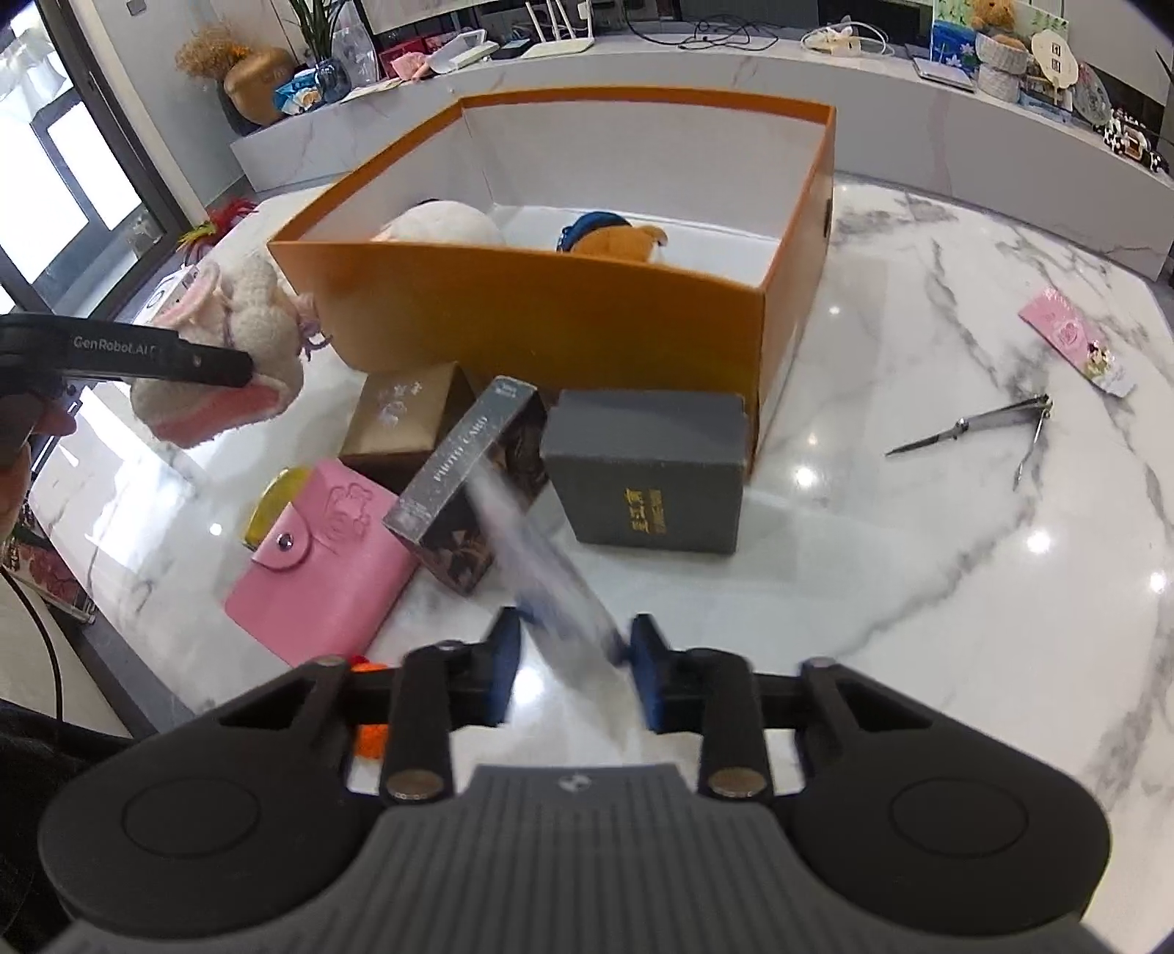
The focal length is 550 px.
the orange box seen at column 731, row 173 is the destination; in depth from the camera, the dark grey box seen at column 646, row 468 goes farther
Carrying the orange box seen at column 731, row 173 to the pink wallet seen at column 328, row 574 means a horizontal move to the left in the frame.
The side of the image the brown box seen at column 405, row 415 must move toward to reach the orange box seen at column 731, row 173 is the right.
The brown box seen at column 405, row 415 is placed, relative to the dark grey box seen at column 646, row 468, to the left in this shot.
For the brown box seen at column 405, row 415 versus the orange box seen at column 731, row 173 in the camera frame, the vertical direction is down.
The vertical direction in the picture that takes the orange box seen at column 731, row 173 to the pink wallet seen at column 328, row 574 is down.
